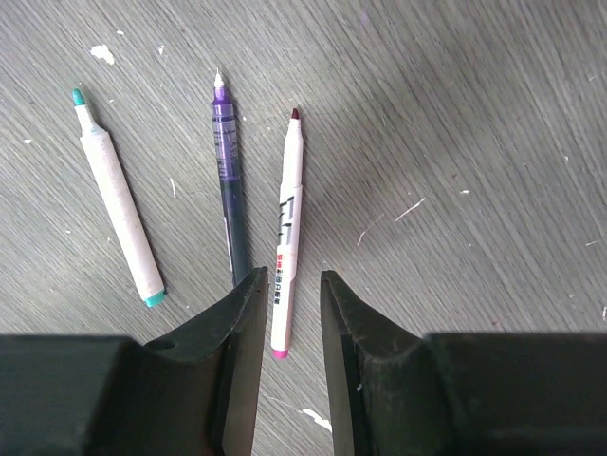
The white pen at pixel [96, 140] — how long is it? Answer: 11.2 cm
Need depth of the purple pen at pixel [224, 121] from the camera. Answer: 15.9 cm
Can you tell me whether the teal cap at pixel [153, 301] or the white pen at pixel [96, 140] is closer to the camera? Answer: the white pen
